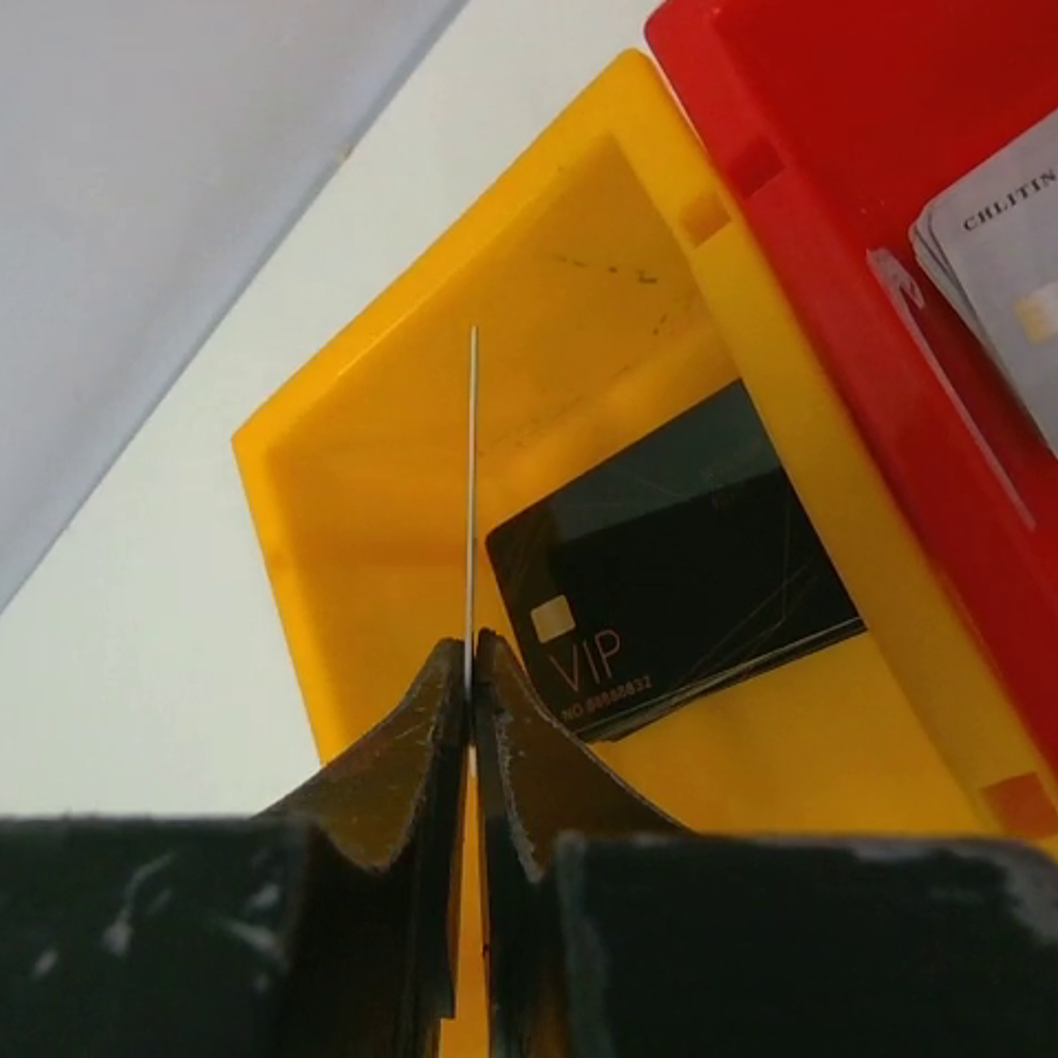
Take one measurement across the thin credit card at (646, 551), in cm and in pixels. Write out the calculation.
Actual size: about 5.6 cm
Edges: (602, 463), (716, 689)
Apparent size = sqrt((716 - 602)^2 + (689 - 463)^2) = 253 px
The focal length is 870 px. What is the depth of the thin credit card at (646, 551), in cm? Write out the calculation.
Distance = focal length * actual size / apparent size = 870 * 5.6 / 253 = 19.3 cm
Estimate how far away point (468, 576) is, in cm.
19.9
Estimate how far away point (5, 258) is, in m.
0.307
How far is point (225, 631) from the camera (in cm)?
33.1
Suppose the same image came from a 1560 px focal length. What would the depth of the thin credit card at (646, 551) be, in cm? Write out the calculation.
Distance = focal length * actual size / apparent size = 1560 * 5.6 / 253 = 34.5 cm
